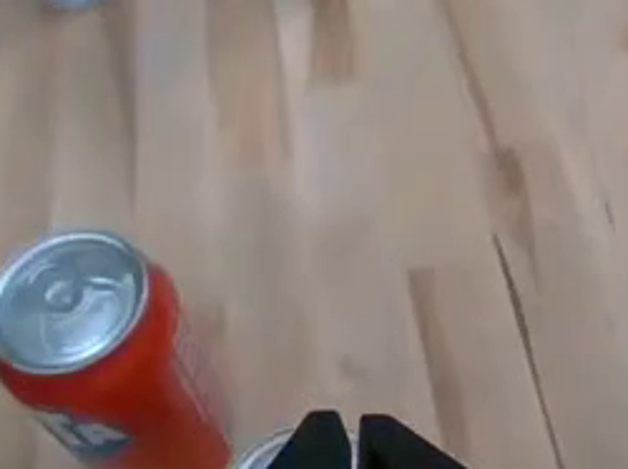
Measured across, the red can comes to 0.060 metres.
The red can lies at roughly 0.249 metres from the camera.
